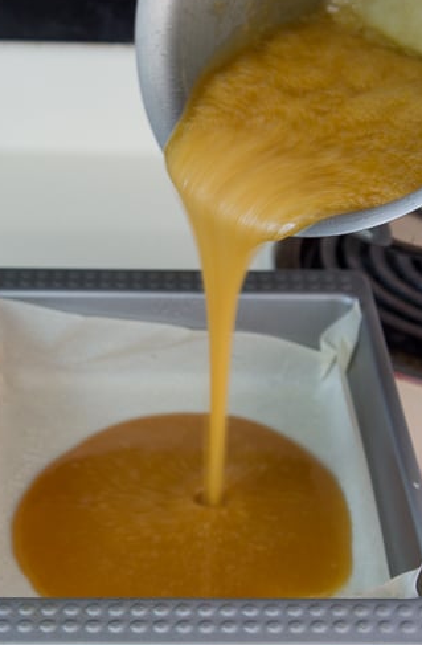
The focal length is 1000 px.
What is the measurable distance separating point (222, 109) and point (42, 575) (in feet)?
0.95

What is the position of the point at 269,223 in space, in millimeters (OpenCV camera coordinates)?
(33, -56, 566)

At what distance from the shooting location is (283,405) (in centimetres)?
72

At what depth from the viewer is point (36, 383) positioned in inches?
28.1

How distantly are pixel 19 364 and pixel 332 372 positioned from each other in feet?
0.74

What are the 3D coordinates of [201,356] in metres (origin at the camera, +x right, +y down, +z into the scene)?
(-0.01, 0.03, 0.73)

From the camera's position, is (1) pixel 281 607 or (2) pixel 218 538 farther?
(2) pixel 218 538

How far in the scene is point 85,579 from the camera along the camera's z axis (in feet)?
1.87

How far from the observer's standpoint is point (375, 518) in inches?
24.2

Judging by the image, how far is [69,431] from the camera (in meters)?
0.69

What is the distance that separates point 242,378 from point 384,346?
127mm

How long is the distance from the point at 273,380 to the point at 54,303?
0.17m

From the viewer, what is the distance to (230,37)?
60 cm

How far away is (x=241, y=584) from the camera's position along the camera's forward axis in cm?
57

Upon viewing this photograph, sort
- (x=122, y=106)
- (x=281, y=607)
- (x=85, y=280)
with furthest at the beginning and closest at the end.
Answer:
(x=122, y=106) > (x=85, y=280) > (x=281, y=607)

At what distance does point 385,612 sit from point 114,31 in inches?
21.3

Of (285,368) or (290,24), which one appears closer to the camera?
(290,24)

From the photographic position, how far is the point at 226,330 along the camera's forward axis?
62 centimetres

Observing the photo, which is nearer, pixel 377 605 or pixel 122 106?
pixel 377 605

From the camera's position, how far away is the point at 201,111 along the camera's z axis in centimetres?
57

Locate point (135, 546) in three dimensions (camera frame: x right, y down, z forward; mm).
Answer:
(-45, 133, 595)

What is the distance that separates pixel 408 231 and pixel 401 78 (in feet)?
0.30

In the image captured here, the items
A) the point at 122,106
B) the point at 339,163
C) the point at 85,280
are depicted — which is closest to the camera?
the point at 339,163
